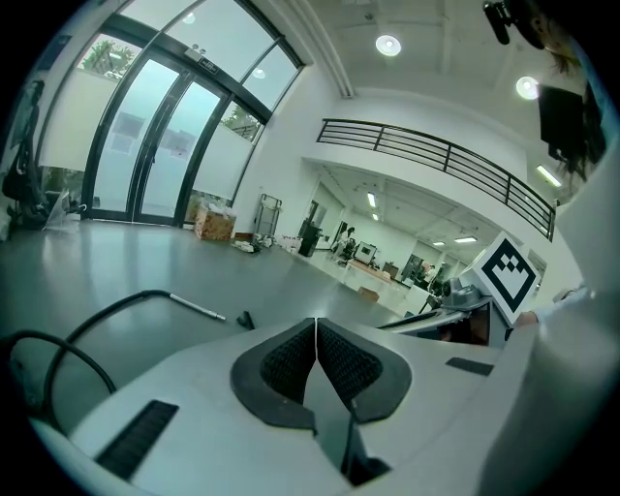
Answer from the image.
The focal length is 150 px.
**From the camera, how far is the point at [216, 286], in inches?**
49.9

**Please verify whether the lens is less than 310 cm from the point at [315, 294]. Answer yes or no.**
Yes

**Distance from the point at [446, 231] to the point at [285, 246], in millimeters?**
5318

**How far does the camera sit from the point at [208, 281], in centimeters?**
127.1

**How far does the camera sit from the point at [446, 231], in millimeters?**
3983

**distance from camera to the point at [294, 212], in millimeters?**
4148

